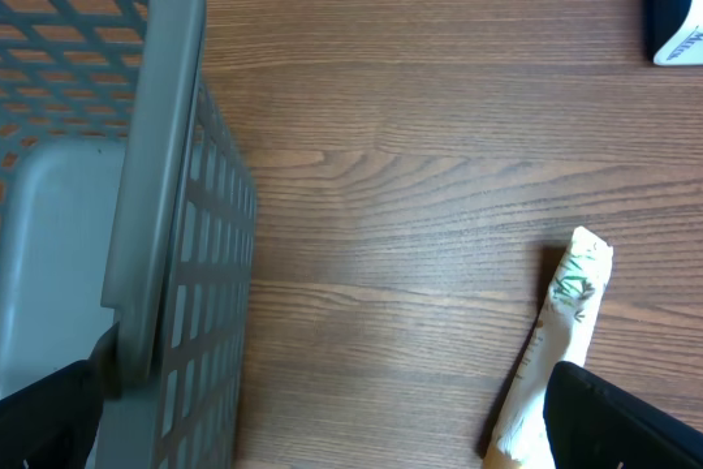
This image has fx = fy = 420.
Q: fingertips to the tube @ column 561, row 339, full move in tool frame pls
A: right 19.4 centimeters, down 14.7 centimeters, forward 19.2 centimeters
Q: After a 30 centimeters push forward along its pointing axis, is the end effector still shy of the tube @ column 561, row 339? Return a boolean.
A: false
